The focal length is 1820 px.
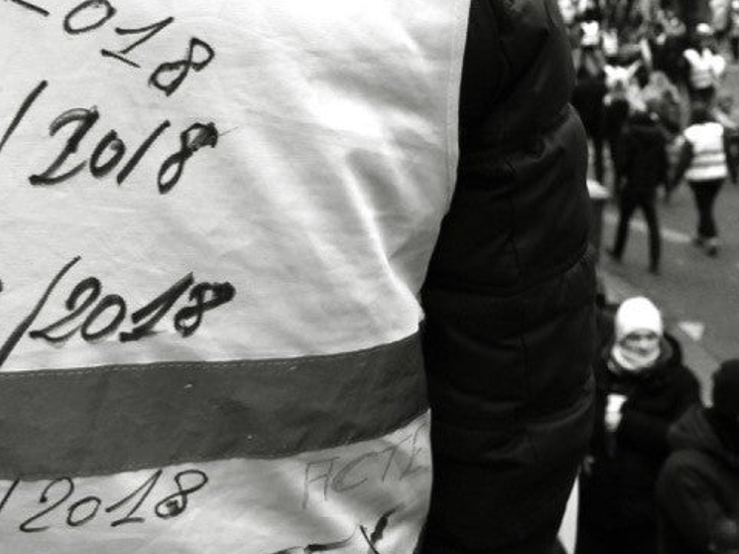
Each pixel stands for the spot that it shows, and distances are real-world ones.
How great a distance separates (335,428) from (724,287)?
527 inches

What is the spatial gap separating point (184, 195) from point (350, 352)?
17 centimetres

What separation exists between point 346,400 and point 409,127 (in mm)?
204

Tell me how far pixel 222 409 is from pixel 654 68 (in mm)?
23462

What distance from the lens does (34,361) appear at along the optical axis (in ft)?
4.30

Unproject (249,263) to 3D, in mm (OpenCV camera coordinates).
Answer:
(-84, -10, 1311)

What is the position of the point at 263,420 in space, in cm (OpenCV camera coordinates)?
(-7, 10, 133)

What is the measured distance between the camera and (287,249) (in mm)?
1310

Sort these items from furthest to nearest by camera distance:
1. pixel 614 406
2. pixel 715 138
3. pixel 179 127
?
pixel 715 138 > pixel 614 406 > pixel 179 127

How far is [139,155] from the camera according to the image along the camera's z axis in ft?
4.28

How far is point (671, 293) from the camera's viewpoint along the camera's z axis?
46.6ft

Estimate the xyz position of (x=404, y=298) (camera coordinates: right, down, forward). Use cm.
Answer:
(3, 2, 136)

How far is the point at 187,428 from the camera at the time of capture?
1.33 m

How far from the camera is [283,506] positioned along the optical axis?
1354 mm

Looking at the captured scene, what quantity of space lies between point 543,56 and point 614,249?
578 inches

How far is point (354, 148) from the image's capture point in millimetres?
1305

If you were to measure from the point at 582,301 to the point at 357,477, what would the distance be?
234 millimetres

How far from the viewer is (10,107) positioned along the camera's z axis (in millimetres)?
1314

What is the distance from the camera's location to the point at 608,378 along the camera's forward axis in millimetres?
6461

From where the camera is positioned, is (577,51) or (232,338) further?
(577,51)

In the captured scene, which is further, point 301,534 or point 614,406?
point 614,406

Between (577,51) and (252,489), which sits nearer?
(252,489)

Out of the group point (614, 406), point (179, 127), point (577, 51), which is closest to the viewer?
point (179, 127)
